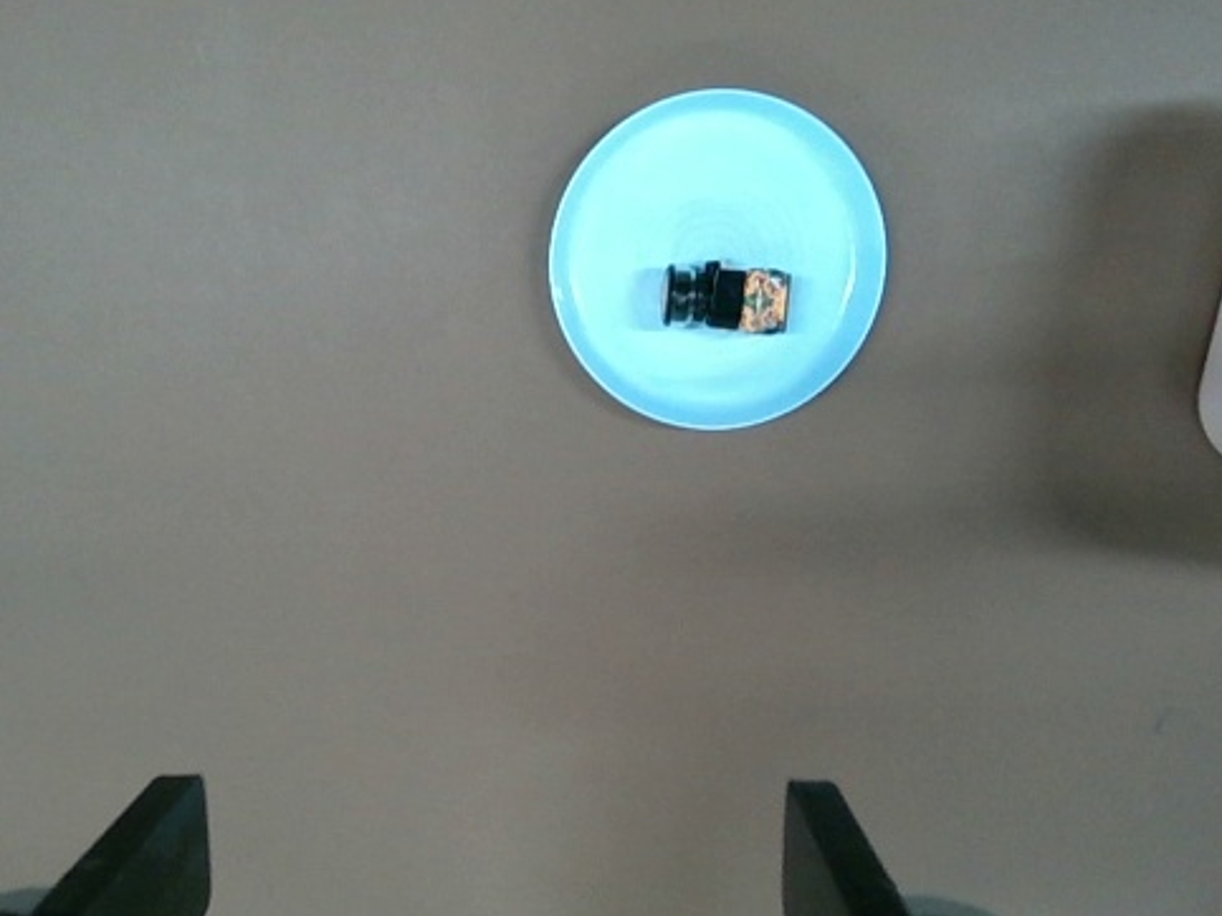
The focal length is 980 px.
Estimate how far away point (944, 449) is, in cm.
57.7
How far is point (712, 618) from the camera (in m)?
0.603
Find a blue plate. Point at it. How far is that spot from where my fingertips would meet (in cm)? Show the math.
Where the fingertips would meet: pixel (495, 834), depth ≈ 16.4 cm
Blue plate: pixel (732, 175), depth ≈ 54.9 cm
Ahead = object depth - fingertip depth = 54.9 - 16.4 = 38.5 cm
Right of the fingertips ≈ 10.9 cm
Down from the fingertips ≈ -22.4 cm
Total distance = sqrt(ahead^2 + right^2 + down^2) = sqrt(38.5^2 + 10.9^2 + (-22.4)^2) = 45.9 cm
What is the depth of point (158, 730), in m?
0.635
